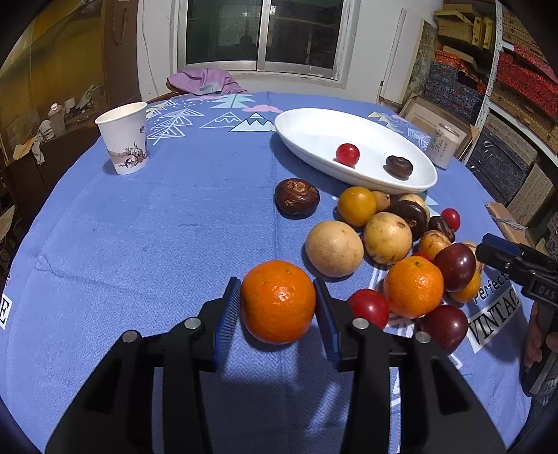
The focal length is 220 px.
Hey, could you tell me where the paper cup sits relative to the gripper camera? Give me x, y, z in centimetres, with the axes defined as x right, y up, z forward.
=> (-18.0, 12.2, 18.0)
